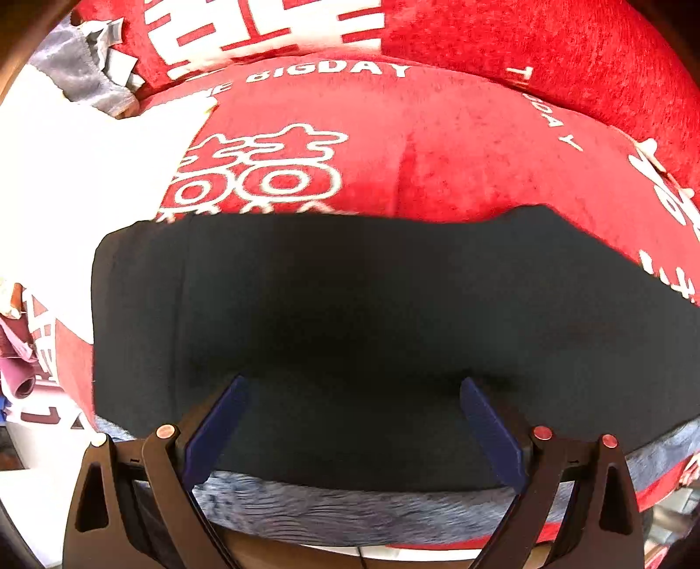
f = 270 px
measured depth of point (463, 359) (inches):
4.7
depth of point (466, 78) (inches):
9.2
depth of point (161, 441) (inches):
2.3
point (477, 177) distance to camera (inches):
7.1
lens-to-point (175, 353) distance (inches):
4.7
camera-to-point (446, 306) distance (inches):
4.9
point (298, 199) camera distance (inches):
7.1
